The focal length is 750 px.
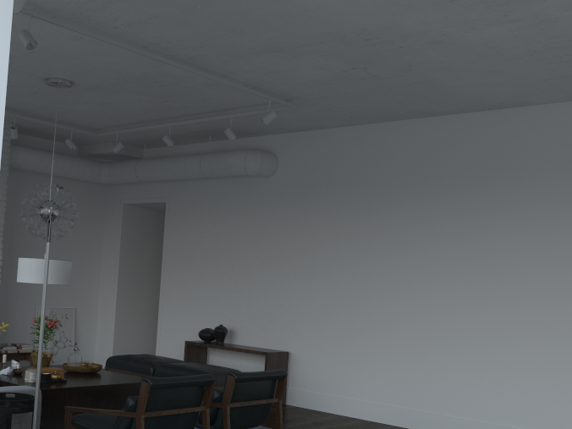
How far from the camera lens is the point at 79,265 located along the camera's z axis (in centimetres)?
1083

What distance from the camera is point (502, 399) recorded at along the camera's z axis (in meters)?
7.10

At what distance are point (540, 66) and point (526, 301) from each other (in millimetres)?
2226

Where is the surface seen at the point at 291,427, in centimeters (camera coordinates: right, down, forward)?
(5, 208, 724)

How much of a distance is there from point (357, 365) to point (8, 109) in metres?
4.95

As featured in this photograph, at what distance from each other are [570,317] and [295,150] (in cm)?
370

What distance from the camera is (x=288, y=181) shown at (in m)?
9.05

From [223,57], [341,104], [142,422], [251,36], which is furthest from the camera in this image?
[341,104]

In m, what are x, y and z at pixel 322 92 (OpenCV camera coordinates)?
(0.35, -1.15, 7.20)

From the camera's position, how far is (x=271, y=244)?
9.10m

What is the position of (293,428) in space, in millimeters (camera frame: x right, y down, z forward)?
(70, 2078, 7206)

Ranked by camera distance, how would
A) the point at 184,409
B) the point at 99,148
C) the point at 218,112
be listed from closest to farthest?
the point at 184,409
the point at 218,112
the point at 99,148

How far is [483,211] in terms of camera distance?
745cm

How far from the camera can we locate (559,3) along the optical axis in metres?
4.81

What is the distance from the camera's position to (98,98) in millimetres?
7899

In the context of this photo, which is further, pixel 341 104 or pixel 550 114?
pixel 341 104

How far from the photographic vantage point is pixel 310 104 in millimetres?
7678

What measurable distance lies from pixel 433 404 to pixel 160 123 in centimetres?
446

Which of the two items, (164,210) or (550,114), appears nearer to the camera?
(550,114)

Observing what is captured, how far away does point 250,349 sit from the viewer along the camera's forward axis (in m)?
8.58

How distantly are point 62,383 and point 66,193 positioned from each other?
1.83 metres

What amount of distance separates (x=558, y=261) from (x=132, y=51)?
13.7 ft

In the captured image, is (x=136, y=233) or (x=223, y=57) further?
(x=136, y=233)
